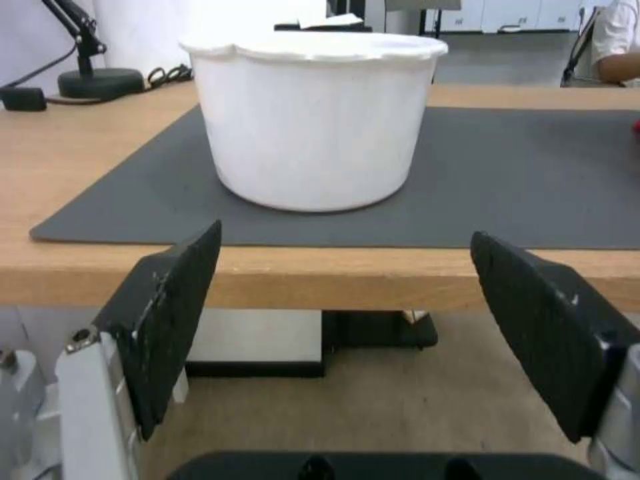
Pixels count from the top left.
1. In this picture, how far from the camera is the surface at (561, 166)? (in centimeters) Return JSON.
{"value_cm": 36.6}
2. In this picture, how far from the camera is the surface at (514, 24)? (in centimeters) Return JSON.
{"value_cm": 266.9}
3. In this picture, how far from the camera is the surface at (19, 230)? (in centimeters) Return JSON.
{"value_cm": 25.3}
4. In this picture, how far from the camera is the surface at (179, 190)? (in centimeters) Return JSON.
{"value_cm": 30.3}
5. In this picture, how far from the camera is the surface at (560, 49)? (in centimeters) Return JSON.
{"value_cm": 287.8}
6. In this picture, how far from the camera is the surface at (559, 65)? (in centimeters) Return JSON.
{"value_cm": 292.2}
